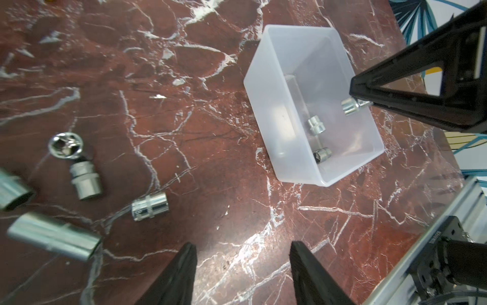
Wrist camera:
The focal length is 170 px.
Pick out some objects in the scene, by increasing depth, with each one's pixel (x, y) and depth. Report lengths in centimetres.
- long silver metal socket: [41, 231], 11.2 cm
- long silver metal socket: [69, 145], 12.1 cm
- long silver metal socket: [87, 182], 12.7 cm
- long silver metal socket: [150, 206], 13.7 cm
- long silver metal socket: [351, 105], 16.4 cm
- translucent plastic bin: [297, 79], 25.8 cm

